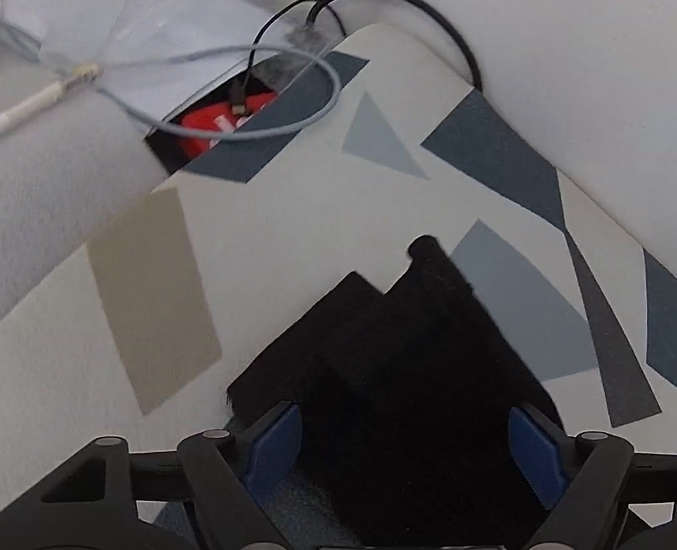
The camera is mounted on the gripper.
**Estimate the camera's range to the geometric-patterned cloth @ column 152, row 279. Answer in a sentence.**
It's about 7.4 in away.

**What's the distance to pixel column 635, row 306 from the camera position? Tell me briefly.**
Maybe 11.2 in.

